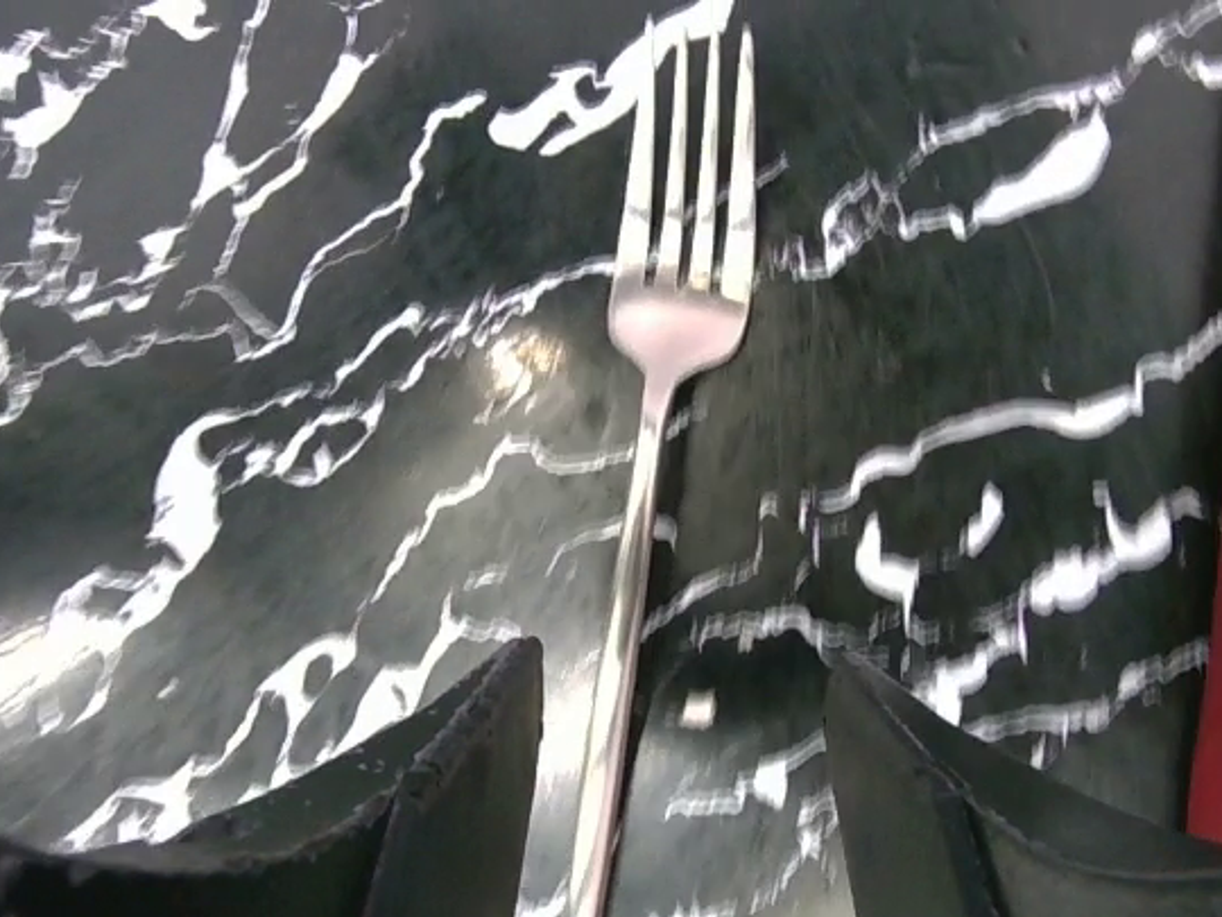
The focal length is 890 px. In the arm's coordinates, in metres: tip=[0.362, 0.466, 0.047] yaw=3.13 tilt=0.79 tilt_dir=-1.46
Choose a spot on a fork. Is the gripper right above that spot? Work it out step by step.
Fork: at (677, 322)
Going straight down, the gripper lands at: (695, 633)
Error right in the picture: about -0.003 m
Error up in the picture: about 0.061 m
Picture right, in the arm's axes = (cos(yaw), sin(yaw)) = (cos(3.13), sin(3.13)) = (-1.000, 0.012)
Picture up, in the arm's axes = (-sin(yaw), cos(yaw)) = (-0.012, -1.000)
Move = error right * picture right + error up * picture up = -0.003 * (-1.000, 0.012) + 0.061 * (-0.012, -1.000) = (0.002, -0.061) m
Goal = tip + move = (0.362, 0.466) + (0.002, -0.061) = (0.364, 0.405) m
Length of the move = sqrt(0.002^2 + (-0.061)^2) = 0.061 m
Lined up (within 0.02 m)? 0.061 >= 0.02, so no
